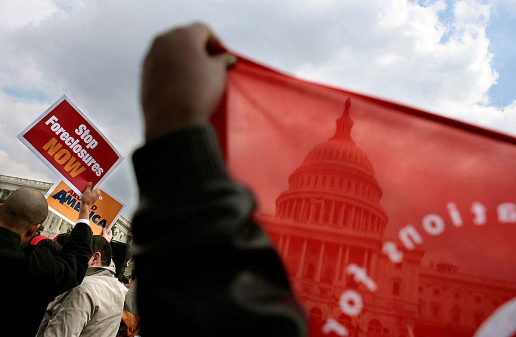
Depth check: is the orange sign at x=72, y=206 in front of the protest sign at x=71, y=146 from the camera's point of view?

No

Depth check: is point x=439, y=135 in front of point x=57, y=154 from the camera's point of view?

Yes

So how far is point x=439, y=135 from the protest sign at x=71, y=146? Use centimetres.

About 218 centimetres

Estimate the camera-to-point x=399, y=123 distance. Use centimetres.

About 217 centimetres

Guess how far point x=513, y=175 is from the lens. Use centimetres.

About 215 centimetres

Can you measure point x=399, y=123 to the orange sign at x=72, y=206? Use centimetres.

About 266 centimetres

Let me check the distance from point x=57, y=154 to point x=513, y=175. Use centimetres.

About 239 centimetres

